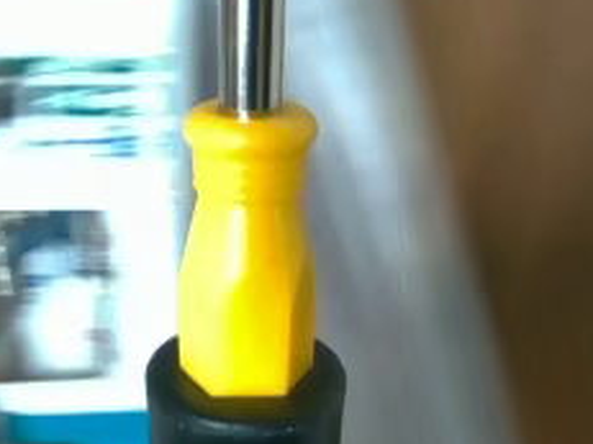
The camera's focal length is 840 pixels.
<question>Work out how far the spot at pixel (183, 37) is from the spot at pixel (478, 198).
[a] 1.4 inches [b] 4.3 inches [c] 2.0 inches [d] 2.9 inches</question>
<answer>b</answer>
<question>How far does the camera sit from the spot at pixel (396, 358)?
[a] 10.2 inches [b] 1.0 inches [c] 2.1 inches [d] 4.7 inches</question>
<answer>a</answer>
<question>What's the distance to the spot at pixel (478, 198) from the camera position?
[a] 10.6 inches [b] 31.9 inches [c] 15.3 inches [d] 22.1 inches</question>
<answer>a</answer>
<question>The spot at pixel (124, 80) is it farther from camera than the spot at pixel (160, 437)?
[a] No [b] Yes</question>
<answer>b</answer>
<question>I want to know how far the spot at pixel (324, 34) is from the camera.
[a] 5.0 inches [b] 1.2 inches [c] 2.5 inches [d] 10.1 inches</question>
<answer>d</answer>
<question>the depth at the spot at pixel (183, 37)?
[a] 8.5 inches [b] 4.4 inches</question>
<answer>a</answer>
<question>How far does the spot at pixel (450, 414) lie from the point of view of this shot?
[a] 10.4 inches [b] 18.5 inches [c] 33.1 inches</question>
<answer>a</answer>
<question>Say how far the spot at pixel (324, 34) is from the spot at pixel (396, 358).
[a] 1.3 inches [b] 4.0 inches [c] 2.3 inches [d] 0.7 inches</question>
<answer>b</answer>
